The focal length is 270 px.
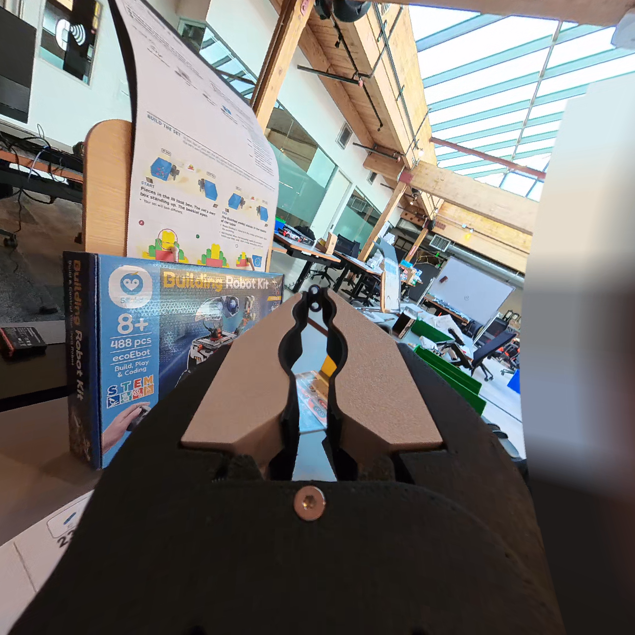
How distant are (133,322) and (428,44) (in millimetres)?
6189

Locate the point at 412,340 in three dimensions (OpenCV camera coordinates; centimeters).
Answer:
(59.4, 14.1, 165.7)

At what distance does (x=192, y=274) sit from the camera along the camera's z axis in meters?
0.34

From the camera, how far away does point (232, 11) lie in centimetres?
320.5

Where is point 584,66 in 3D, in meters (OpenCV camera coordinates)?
(4.171, -3.913, 4.156)

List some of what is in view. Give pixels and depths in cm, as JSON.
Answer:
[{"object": "printed instruction sheet", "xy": [199, 172], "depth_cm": 39.9}, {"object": "wooden stand", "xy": [106, 185], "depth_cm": 30.9}, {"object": "blue kit box", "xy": [172, 343], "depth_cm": 32.8}, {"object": "open booklet", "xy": [311, 395], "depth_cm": 61.2}]

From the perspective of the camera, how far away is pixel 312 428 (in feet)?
1.70

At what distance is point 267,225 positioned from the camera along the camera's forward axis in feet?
1.82

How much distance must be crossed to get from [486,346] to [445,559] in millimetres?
2888

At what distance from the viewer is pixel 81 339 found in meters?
0.26

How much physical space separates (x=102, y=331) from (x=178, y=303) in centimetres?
8.4

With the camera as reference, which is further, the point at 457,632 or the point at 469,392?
the point at 469,392

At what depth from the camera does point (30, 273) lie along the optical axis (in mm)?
1612

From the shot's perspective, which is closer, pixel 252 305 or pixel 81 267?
pixel 81 267

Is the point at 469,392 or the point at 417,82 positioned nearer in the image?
the point at 469,392

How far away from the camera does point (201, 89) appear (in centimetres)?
40.4

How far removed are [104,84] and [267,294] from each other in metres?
4.55

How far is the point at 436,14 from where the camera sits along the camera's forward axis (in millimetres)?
3807
